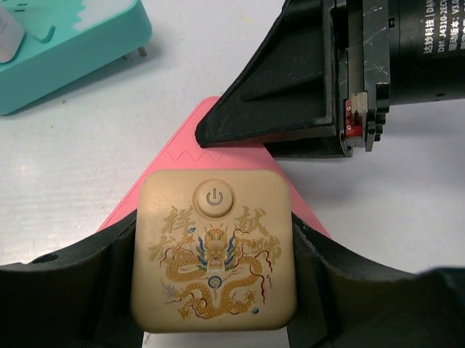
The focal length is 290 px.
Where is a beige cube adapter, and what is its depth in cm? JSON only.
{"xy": [213, 271], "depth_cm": 9.5}
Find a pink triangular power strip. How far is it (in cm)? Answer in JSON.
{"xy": [182, 154], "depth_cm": 16.4}
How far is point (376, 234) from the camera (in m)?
0.202
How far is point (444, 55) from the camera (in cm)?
12.0
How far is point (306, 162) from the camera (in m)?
0.217
